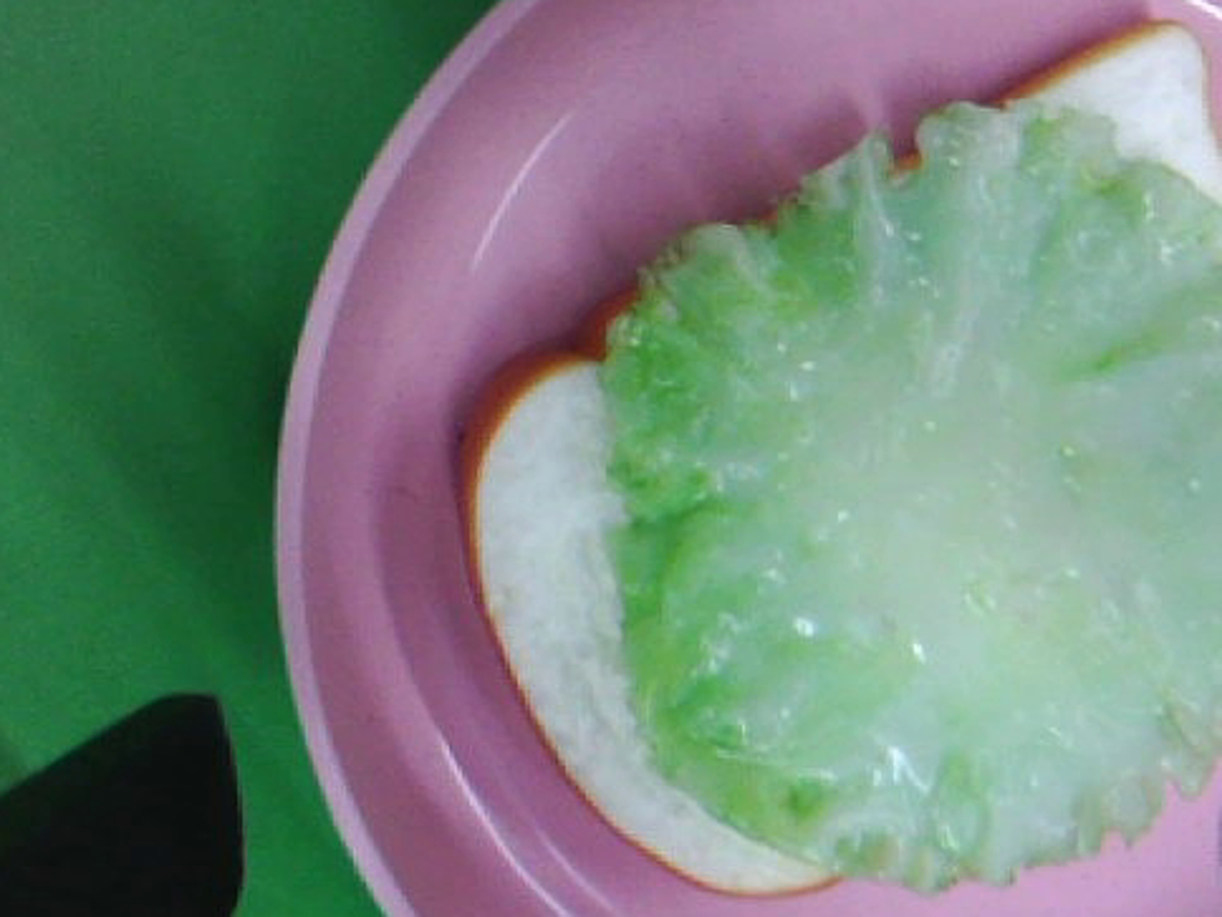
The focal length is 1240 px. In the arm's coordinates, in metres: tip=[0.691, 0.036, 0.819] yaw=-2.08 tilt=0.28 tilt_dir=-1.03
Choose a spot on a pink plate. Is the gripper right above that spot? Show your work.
Pink plate: pixel (705, 46)
Where the gripper would land: (665, 615)
Offset right in the picture ≈ 0.006 m
Offset up in the picture ≈ 0.082 m
Picture right, in the arm's axes = (cos(yaw), sin(yaw)) = (cos(-2.08), sin(-2.08)) = (-0.487, -0.873)
Picture up, in the arm's axes = (-sin(yaw), cos(yaw)) = (0.873, -0.487)
Move = offset right × picture right + offset up × picture up = 0.006 × (-0.487, -0.873) + 0.082 × (0.873, -0.487) = (0.069, -0.045) m
Goal = tip + move = (0.691, 0.036) + (0.069, -0.045) = (0.760, -0.009) m
Length of the move = √(0.069² + (-0.045)²) = 0.082 m
Lined up (within 0.02 m)? 0.082 ≥ 0.02, so no
